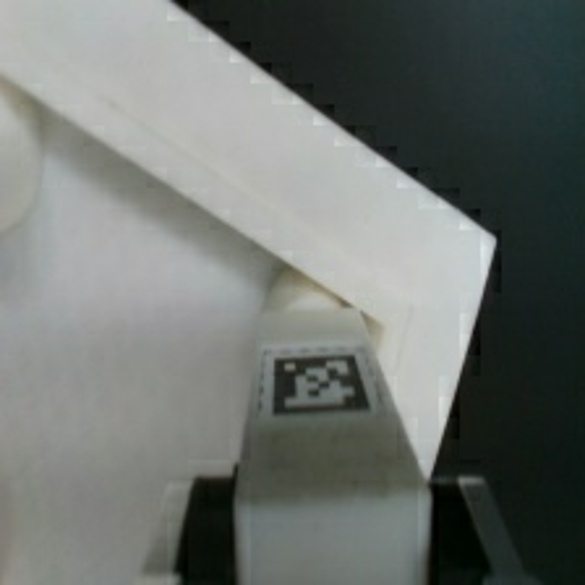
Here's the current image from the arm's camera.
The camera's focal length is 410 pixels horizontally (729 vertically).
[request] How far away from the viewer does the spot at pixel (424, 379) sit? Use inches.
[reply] 5.3 inches.
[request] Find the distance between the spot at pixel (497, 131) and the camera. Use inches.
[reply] 6.0 inches.
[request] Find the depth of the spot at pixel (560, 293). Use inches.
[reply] 6.4 inches.
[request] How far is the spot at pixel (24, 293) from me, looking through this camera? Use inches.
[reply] 5.8 inches.
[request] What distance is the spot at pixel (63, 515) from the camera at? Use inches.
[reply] 6.4 inches.
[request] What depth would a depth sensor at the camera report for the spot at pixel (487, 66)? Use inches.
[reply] 5.8 inches.
